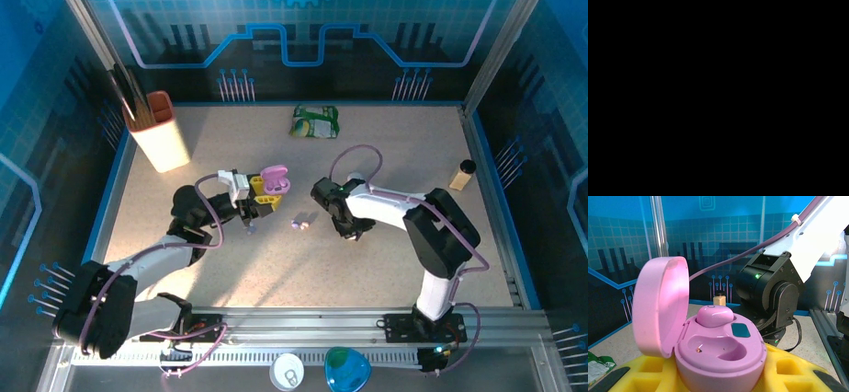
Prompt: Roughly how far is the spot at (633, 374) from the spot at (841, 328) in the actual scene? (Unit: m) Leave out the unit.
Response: 0.475

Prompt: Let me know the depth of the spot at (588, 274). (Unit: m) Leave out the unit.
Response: 0.522

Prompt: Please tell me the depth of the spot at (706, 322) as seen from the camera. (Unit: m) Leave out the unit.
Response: 0.082

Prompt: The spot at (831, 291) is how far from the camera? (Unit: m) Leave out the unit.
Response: 0.657

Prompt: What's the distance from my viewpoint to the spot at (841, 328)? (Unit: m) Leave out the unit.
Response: 0.390

